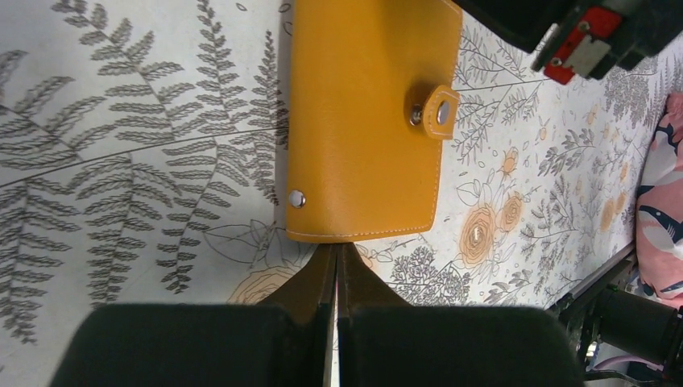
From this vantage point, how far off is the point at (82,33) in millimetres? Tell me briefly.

Close to 89mm.

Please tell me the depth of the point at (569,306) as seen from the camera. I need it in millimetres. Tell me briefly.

Roughly 352mm.

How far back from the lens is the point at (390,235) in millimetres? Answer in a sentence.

It's roughly 158mm from the lens.

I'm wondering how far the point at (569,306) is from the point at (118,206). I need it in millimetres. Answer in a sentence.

It comes to 406mm.

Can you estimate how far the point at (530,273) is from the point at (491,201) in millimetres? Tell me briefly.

roughly 103mm

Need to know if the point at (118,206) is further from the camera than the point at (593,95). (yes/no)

no

